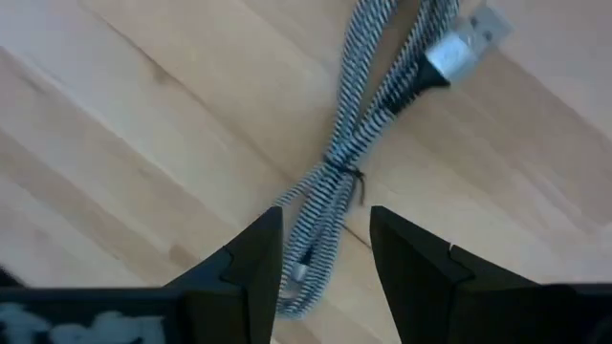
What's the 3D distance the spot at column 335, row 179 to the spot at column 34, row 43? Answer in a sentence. A straight line from the spot at column 335, row 179 to the spot at column 34, row 43 would be 163 millimetres long.
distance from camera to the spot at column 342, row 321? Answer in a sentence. The photo places the spot at column 342, row 321 at a depth of 176 millimetres.
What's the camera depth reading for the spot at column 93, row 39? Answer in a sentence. The camera is separated from the spot at column 93, row 39 by 148 millimetres.
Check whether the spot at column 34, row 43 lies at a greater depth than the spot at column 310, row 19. Yes
